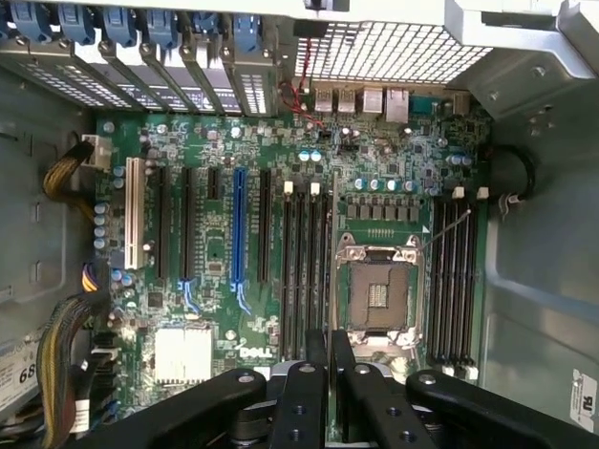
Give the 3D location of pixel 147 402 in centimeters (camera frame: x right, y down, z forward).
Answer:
(-12.5, 14.7, 30.5)

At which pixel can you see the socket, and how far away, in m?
(379, 291), 0.311 m

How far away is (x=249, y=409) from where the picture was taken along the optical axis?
0.309ft

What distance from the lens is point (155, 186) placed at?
294mm

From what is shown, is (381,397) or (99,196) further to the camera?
(99,196)

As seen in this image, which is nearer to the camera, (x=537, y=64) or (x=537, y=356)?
(x=537, y=64)

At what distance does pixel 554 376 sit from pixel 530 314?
0.138ft

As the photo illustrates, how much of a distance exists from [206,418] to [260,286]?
0.222 metres

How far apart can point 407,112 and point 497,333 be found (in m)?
0.189

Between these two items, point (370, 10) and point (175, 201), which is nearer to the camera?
point (370, 10)

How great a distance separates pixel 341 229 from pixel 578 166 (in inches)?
6.39

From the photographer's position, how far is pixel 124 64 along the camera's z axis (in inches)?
7.86

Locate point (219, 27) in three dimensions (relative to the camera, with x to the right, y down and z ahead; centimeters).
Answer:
(-4.0, -9.8, 18.7)

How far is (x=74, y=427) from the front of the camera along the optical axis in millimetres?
245

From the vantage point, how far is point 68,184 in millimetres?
278

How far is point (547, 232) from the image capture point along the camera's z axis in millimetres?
249

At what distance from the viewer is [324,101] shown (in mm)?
288

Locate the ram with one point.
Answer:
(331, 282)

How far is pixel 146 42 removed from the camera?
7.44 inches
